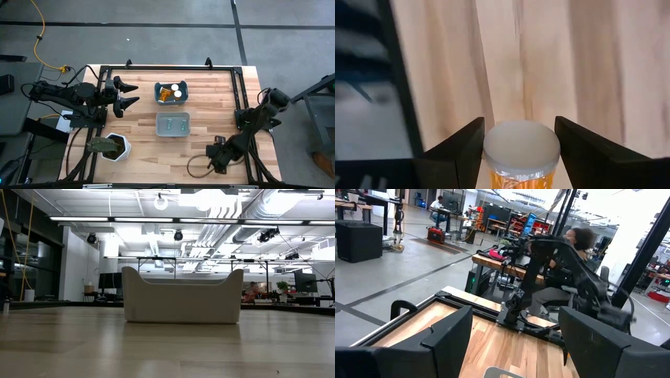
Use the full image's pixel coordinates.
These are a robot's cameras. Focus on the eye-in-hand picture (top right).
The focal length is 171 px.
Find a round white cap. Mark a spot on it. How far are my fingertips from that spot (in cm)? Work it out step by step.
Where the fingertips would meet: at (523, 124), depth ≈ 10.9 cm
Round white cap: at (522, 146), depth ≈ 8.9 cm
Forward = object depth - fingertip depth = 8.9 - 10.9 = -2.0 cm
Right of the fingertips ≈ -0.3 cm
Down from the fingertips ≈ 0.8 cm
Straight-line distance = √(forward² + right² + down²) = √((-2.0)² + (-0.3)² + 0.8²) = 2.2 cm
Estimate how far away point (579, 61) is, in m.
0.163
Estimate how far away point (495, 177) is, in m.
0.083
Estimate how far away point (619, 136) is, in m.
0.170
